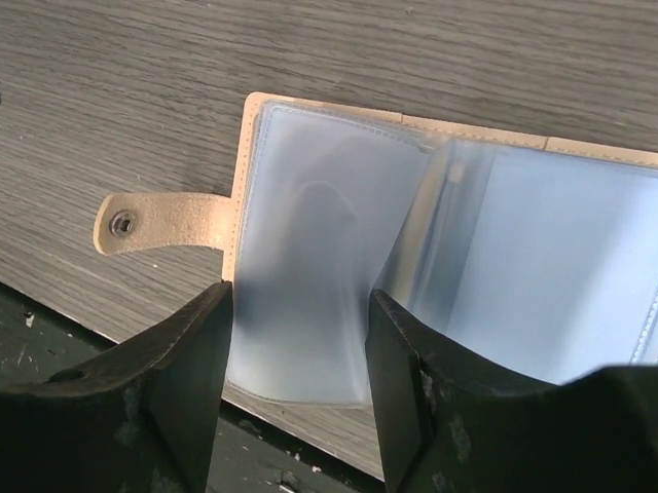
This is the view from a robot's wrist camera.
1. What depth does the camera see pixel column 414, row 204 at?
14.6 cm.
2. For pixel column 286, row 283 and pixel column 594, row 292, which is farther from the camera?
Pixel column 286, row 283.
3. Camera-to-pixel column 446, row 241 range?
14.5 cm.
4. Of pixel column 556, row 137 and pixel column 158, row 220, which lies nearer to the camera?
Pixel column 556, row 137.
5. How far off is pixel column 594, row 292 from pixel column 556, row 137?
4.7 cm.
